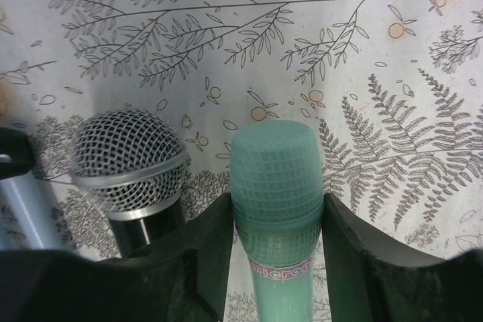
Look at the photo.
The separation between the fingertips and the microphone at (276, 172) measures 0.035 metres.
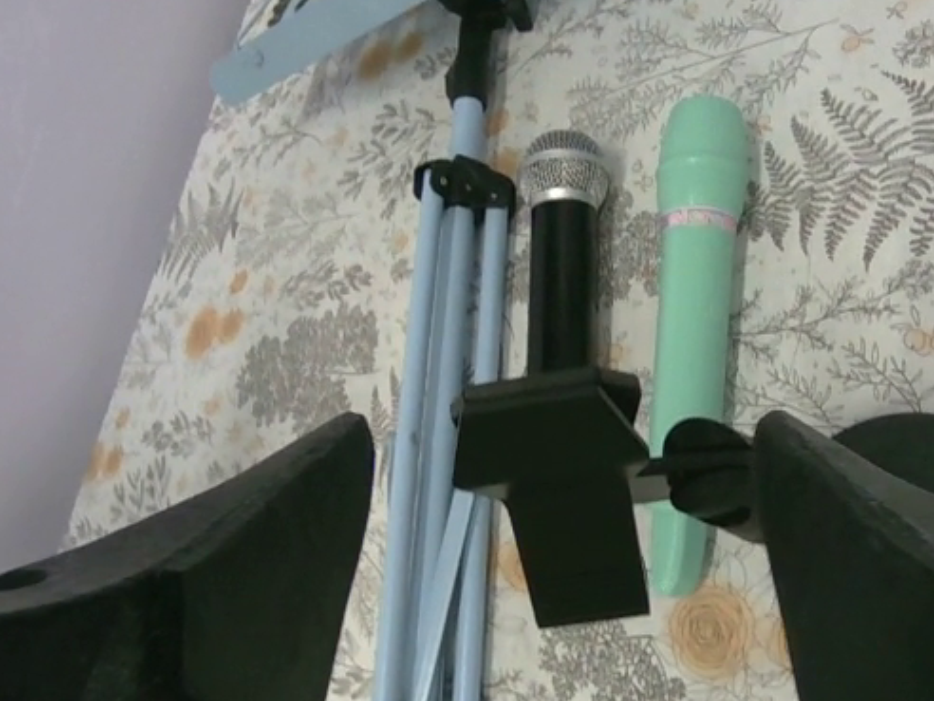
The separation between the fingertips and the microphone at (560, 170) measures 0.302 metres.
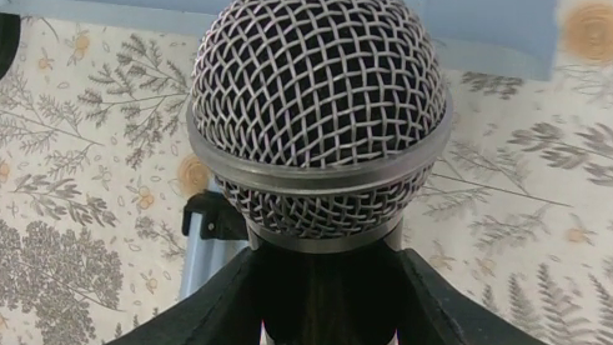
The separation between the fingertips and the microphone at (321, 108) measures 0.060 metres.
